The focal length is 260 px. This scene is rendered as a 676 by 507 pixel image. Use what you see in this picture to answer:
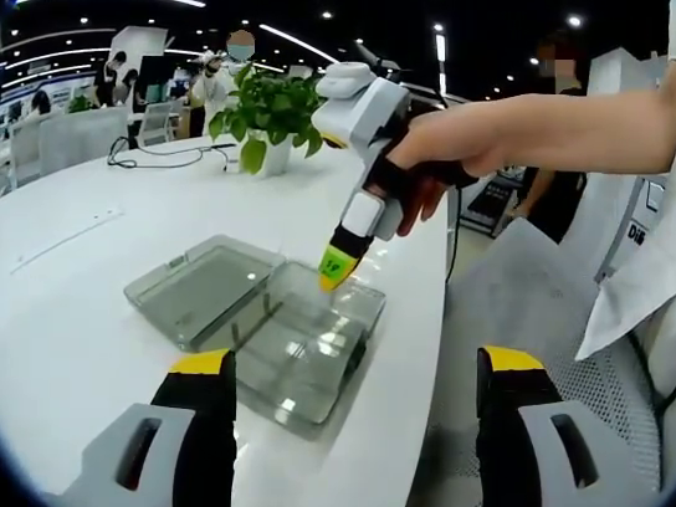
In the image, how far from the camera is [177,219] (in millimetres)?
402

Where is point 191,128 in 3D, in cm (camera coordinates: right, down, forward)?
(-230.7, -188.2, 326.9)

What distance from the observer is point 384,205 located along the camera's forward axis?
0.199m

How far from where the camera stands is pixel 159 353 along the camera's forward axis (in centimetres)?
19.2

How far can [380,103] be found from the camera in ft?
0.565

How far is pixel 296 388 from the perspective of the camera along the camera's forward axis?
0.203m

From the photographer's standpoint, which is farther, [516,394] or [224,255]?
[224,255]

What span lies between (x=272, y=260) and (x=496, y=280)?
280 millimetres

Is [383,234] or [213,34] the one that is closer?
[383,234]

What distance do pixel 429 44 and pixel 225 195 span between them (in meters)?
4.900

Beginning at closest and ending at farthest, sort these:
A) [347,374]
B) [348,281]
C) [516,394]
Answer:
[516,394], [347,374], [348,281]

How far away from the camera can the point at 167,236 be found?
1.150 ft

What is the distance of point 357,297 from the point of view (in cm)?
27.6

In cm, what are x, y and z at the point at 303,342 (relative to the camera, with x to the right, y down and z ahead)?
(-3.5, 8.9, 25.0)

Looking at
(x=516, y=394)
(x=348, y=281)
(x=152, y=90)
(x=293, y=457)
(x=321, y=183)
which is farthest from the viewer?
(x=152, y=90)

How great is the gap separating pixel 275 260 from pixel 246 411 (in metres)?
0.177

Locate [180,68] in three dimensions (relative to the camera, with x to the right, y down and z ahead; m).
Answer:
(-3.131, -3.459, 3.417)

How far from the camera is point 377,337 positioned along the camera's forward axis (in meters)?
0.275

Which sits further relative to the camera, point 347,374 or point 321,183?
point 321,183

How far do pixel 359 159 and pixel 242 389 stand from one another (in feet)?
3.750

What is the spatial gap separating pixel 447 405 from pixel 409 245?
0.322 metres

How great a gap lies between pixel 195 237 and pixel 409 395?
0.362 meters

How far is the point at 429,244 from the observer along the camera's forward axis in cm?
50.6
